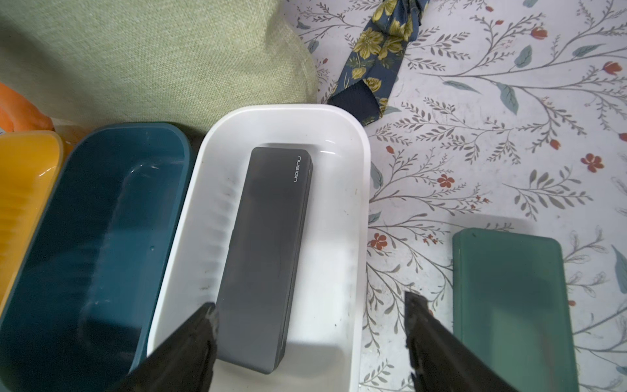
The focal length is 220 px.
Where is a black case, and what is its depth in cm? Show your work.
Pixel: (255, 293)
Opposite edges: (228, 253), (297, 263)
Apparent size = sqrt((297 - 228)**2 + (263 - 253)**2) = 70 px
Actual size ~ 7.1 cm
Depth = focal length * actual size / apparent size = 220 * 7.1 / 70 = 22.3 cm
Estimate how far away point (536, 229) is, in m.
0.20
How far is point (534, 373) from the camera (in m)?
0.16
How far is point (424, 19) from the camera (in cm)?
28.6
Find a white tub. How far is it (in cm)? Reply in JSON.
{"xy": [318, 365], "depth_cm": 20.1}
